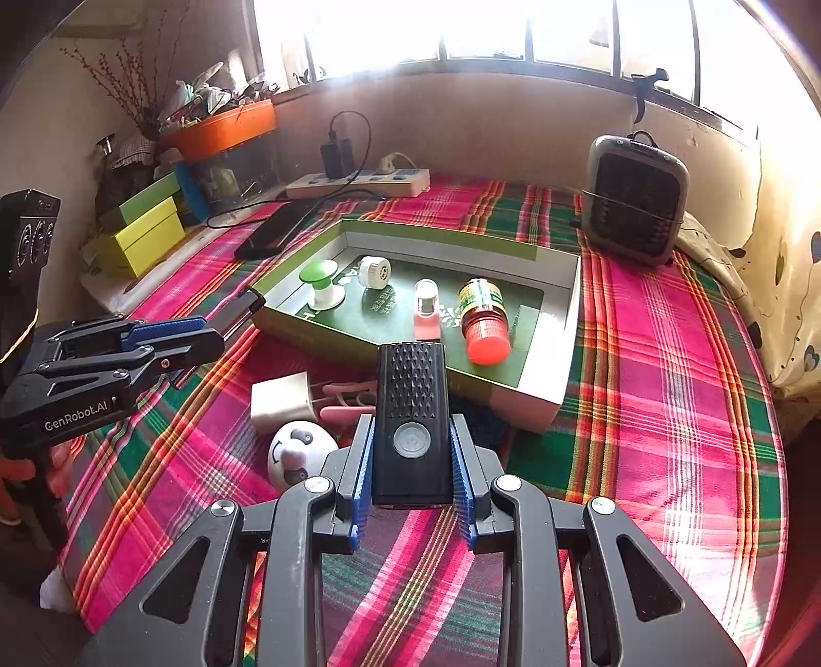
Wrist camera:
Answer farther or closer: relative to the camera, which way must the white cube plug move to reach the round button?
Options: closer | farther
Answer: closer
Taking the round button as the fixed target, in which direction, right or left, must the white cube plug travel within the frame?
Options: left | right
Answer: right
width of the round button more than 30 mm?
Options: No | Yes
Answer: No
